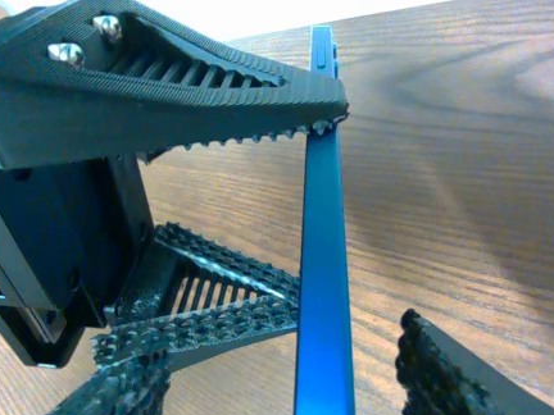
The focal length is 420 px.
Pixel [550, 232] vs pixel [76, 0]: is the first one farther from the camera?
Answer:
Yes
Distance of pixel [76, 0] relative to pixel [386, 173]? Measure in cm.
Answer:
Approx. 26.7 cm
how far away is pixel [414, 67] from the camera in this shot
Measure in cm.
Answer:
Approx. 37.0 cm
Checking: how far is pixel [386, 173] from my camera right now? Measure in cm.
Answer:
Approx. 32.8 cm
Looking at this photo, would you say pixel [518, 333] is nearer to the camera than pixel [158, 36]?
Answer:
No
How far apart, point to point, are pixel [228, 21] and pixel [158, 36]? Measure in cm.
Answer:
Approx. 46.2 cm
